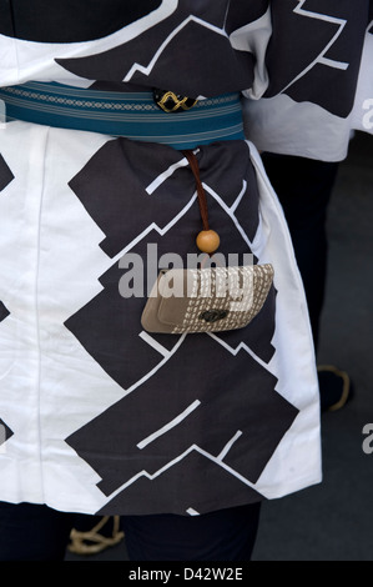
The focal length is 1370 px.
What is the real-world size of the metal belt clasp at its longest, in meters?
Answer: 0.05
